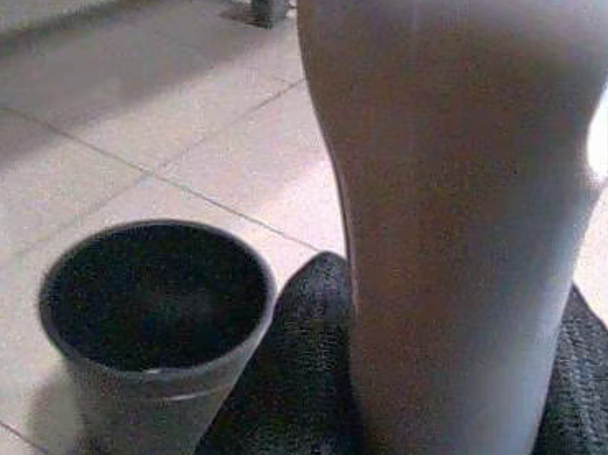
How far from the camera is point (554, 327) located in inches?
2.20

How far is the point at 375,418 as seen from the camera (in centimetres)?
6.1

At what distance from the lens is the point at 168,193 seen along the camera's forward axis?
3.913 ft

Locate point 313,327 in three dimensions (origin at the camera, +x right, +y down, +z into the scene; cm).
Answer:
(0.1, 1.0, 6.9)

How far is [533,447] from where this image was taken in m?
0.063

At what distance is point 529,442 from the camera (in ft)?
0.205

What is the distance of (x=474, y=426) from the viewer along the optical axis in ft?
0.188

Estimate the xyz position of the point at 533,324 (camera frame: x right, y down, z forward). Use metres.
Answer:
(0.019, 0.008, 0.054)

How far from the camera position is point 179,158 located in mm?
1279

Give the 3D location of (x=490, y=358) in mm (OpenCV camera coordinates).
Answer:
(15, 11, 54)

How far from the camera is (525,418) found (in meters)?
0.060

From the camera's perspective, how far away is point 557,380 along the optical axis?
0.064 metres
